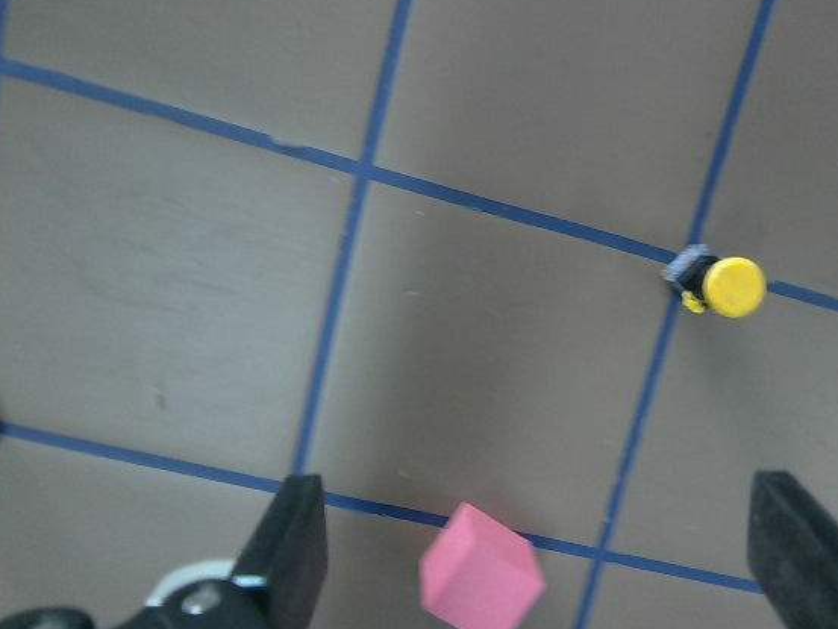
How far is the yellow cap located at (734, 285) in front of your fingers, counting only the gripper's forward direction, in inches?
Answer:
The yellow cap located at (734, 285): 11.4 inches.
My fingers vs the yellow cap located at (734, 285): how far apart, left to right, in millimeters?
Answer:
Roughly 137 millimeters right for the yellow cap located at (734, 285).
